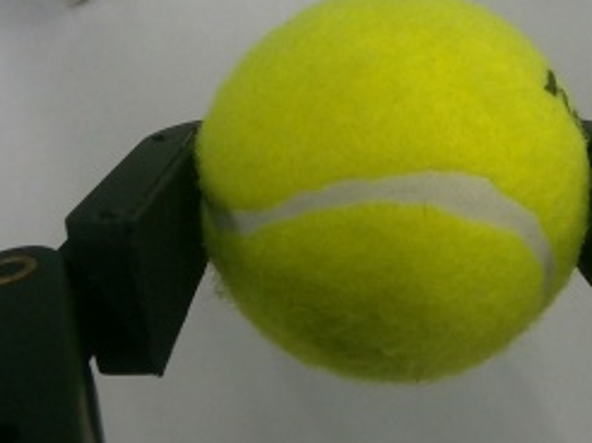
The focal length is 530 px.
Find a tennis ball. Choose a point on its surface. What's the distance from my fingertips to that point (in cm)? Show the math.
Where the fingertips would meet: pixel (389, 196), depth: about 11.2 cm
Tennis ball: pixel (393, 164), depth: about 6.8 cm
Ahead = object depth - fingertip depth = 6.8 - 11.2 = -4.4 cm
Right of the fingertips: about -0.3 cm
Down from the fingertips: about -0.7 cm
Distance = sqrt(ahead^2 + right^2 + down^2) = sqrt((-4.4)^2 + (-0.3)^2 + (-0.7)^2) = 4.5 cm
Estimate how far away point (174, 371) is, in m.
0.171
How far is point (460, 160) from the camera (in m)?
0.069
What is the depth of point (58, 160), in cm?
17.8
